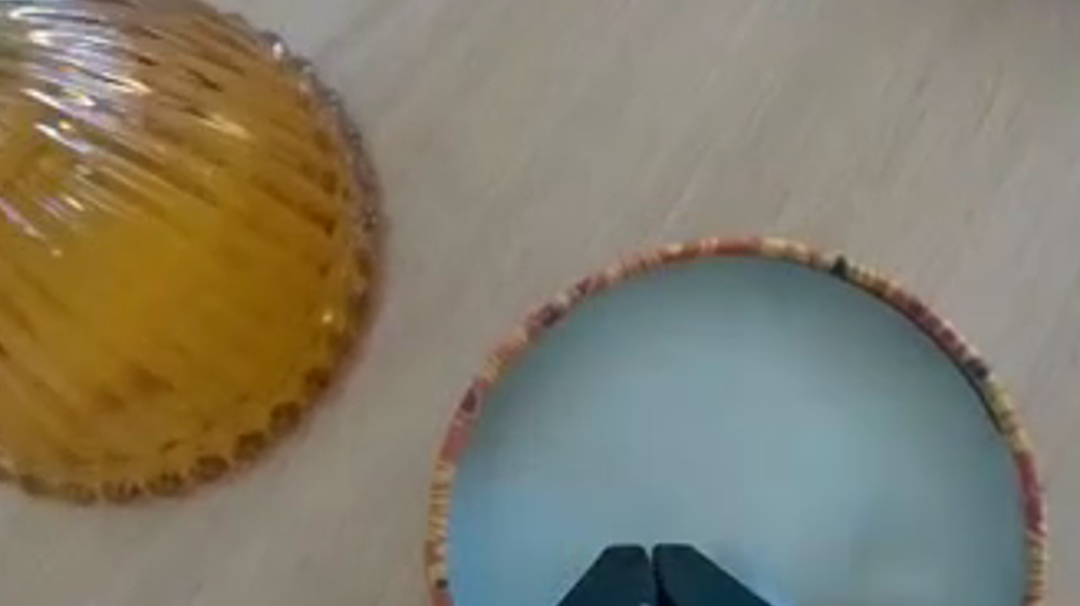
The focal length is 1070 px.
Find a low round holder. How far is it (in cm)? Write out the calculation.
Position in the image: (735, 406)
Edges: (443, 445), (1043, 507)
Size in pixels = √((1043 - 443)² + (507 - 445)²) = 603 px
Actual size ≈ 6.1 cm
Depth = focal length × actual size / size in pixels = 1070 × 6.1 / 603 = 10.8 cm
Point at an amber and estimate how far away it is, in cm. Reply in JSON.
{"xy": [54, 163], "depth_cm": 10.3}
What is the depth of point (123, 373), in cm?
12.0
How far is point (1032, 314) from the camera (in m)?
0.138
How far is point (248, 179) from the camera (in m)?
0.121
